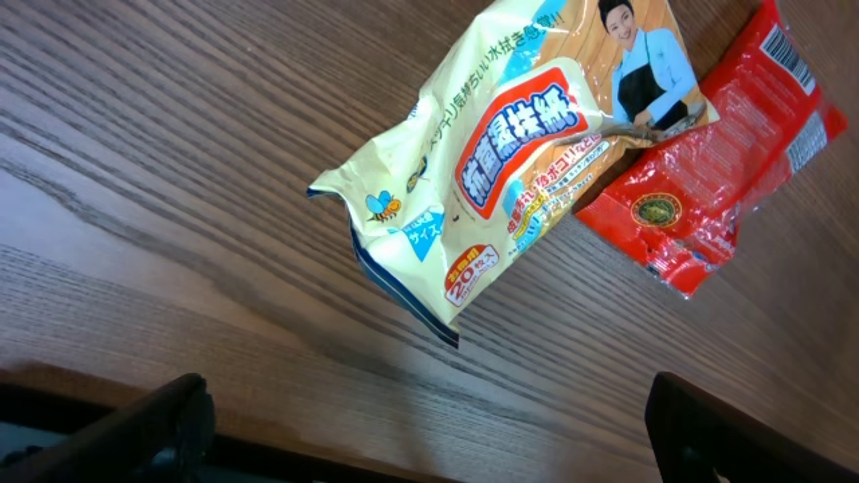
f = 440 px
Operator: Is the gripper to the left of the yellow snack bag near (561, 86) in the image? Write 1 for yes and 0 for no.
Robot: 1
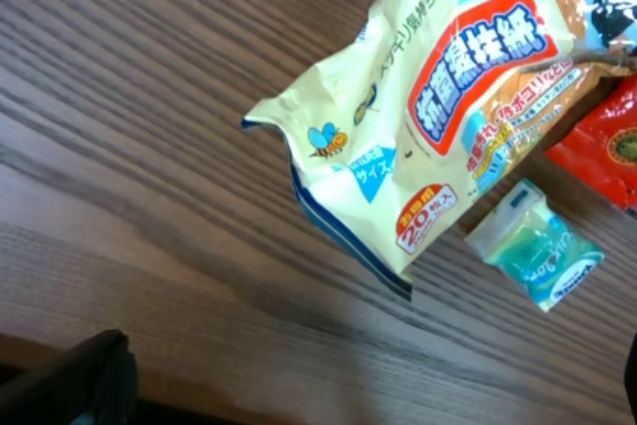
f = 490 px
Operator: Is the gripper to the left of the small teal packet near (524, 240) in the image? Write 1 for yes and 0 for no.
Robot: 1
